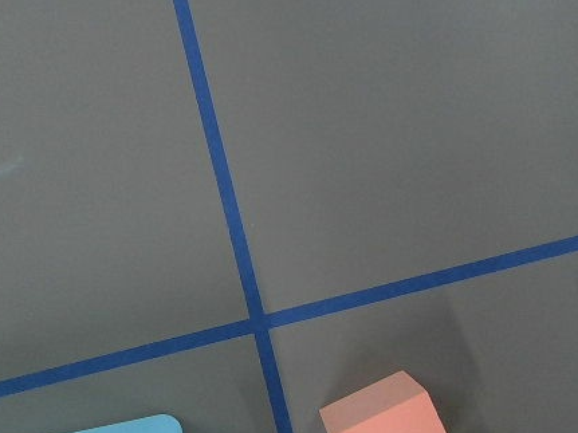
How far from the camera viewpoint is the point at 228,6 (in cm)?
42.5

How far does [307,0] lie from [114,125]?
0.522 feet

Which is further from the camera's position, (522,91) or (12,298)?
(522,91)

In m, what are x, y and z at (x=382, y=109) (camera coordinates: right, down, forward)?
(0.065, -0.074, 0.431)

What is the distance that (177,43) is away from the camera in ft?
1.384

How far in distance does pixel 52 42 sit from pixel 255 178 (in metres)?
0.167

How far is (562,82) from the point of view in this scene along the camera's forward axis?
17.37 inches

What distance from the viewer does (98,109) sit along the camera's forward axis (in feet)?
1.367

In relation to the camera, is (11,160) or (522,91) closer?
(11,160)

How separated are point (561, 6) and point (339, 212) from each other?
215mm

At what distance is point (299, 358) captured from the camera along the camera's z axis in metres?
0.423

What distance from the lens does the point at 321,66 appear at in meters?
0.429

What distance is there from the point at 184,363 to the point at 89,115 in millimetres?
180

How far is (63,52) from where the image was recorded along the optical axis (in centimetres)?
41.6

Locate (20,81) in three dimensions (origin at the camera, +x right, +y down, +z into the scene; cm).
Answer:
(-18.3, -9.2, 41.3)

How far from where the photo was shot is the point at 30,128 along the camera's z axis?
413 millimetres

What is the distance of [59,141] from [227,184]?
0.117 m

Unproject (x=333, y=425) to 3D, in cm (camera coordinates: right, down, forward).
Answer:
(2.6, 12.6, 38.1)

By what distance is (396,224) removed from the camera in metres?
0.430

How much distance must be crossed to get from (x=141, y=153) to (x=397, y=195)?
177 millimetres
